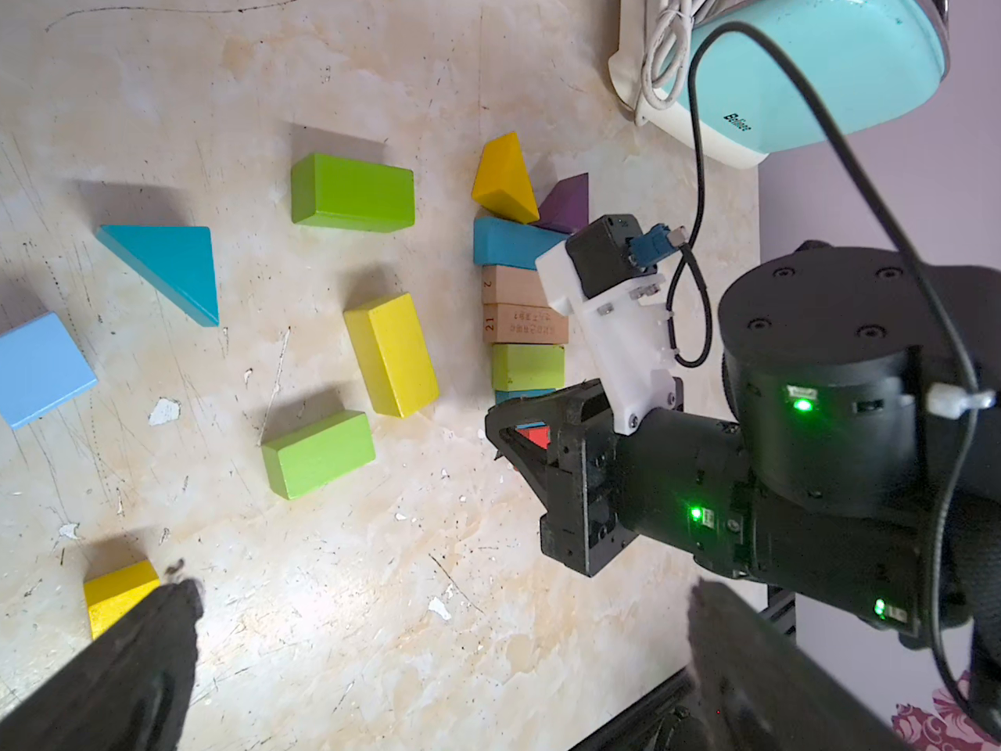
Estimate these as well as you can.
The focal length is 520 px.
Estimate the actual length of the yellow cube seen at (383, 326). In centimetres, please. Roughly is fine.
6 centimetres

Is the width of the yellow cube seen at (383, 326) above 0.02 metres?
Yep

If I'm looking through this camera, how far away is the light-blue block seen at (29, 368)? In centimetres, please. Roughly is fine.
19 centimetres

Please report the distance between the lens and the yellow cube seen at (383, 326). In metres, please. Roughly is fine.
0.28 metres

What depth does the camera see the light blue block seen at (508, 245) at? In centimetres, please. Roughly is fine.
36 centimetres

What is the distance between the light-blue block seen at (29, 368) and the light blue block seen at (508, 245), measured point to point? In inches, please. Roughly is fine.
11 inches

